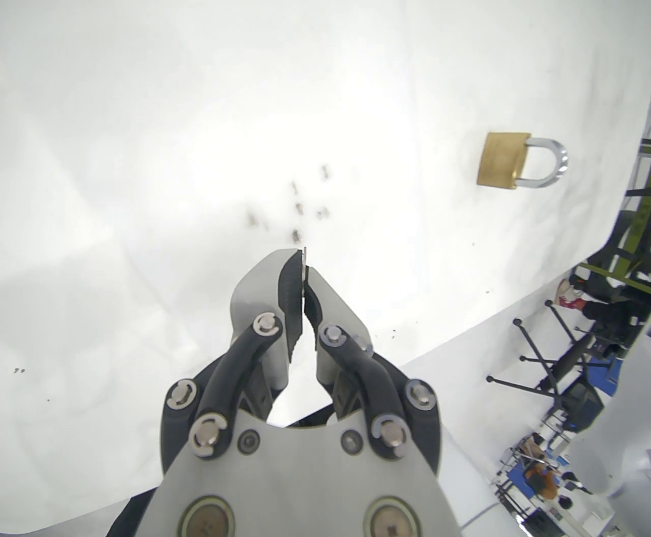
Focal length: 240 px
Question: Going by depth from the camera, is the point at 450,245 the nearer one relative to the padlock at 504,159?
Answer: no

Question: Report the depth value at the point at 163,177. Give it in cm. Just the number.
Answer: 12.4

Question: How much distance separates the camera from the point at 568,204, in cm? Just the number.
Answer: 30.8

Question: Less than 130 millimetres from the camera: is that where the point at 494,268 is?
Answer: no

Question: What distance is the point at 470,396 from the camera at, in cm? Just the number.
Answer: 220.0

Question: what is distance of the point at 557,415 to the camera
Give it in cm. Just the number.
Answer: 370.1

